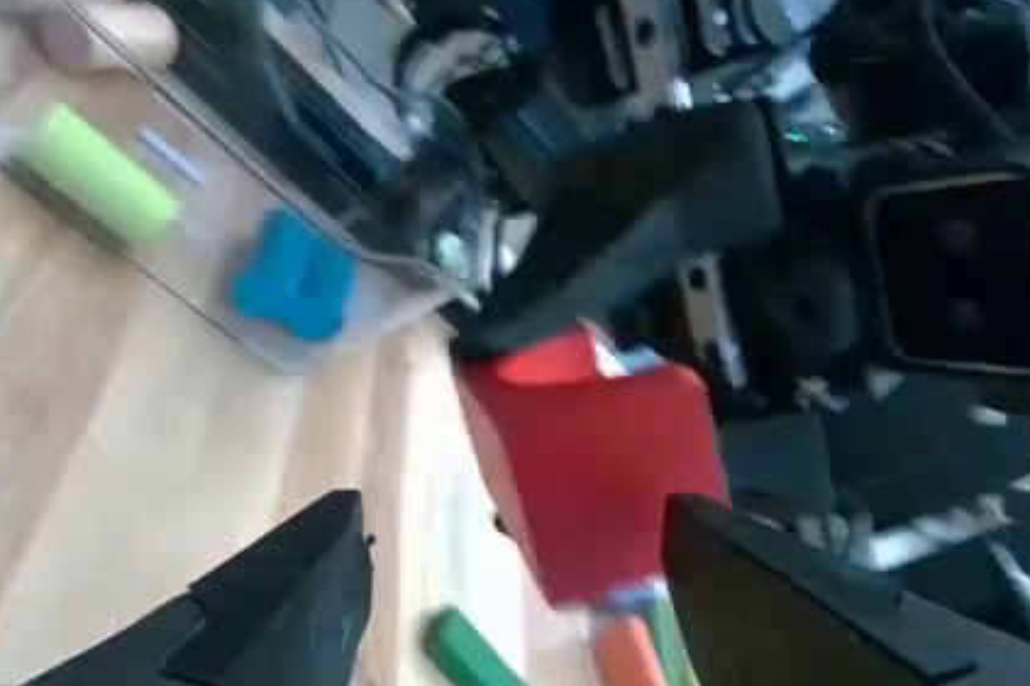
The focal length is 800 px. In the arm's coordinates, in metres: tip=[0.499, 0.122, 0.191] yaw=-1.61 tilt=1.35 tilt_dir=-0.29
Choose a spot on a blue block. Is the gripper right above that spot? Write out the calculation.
Blue block: pixel (296, 279)
Going straight down, the gripper lands at: (528, 524)
Offset right in the image ≈ 0.030 m (measured in the arm's xy plane; from this camera angle, the point appears left of the landing spot)
Offset up in the image ≈ 0.260 m
Image right, in the arm's axes = (cos(yaw), sin(yaw)) = (cos(-1.61), sin(-1.61)) = (-0.039, -0.999)
Image up, in the arm's axes = (-sin(yaw), cos(yaw)) = (0.999, -0.039)
Move = offset right · image right + offset up · image up = 0.030 · (-0.039, -0.999) + 0.260 · (0.999, -0.039) = (0.259, -0.040) m
Goal = tip + move = (0.499, 0.122) + (0.259, -0.040) = (0.758, 0.082) m
Distance to move = √(0.259² + (-0.040)²) = 0.262 m
Lined up (within 0.02 m)? 0.262 ≥ 0.02, so no
